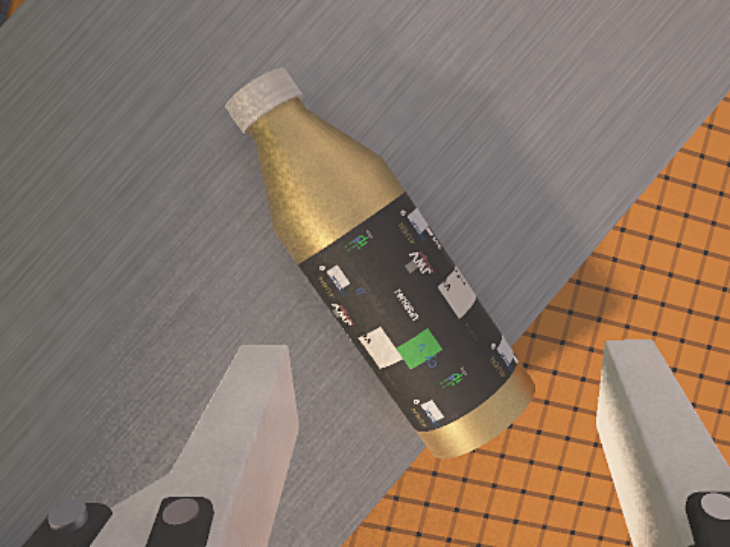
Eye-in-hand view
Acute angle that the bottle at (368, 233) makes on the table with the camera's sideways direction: 55°
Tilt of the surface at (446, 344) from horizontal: 8°
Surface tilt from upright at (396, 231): 62°
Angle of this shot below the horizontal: 85°
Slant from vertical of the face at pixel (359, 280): 69°
